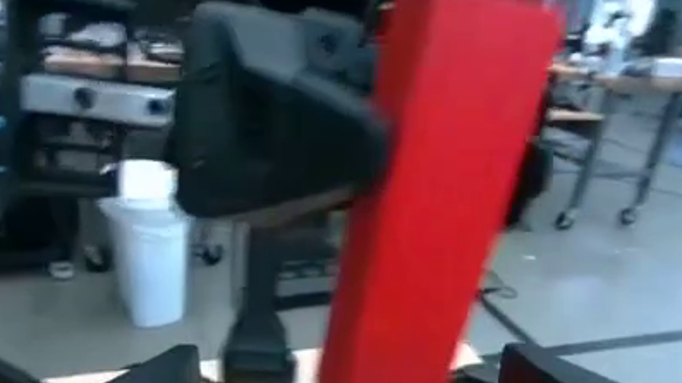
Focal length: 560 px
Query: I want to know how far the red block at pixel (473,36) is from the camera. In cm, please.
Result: 9.4
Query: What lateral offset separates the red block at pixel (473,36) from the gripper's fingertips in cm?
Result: right by 2.0
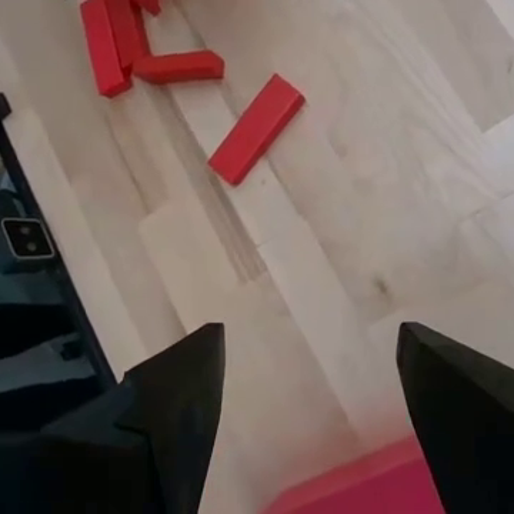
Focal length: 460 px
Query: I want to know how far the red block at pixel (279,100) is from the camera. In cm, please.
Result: 35.3
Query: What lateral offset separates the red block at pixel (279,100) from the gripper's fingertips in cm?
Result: left by 0.5
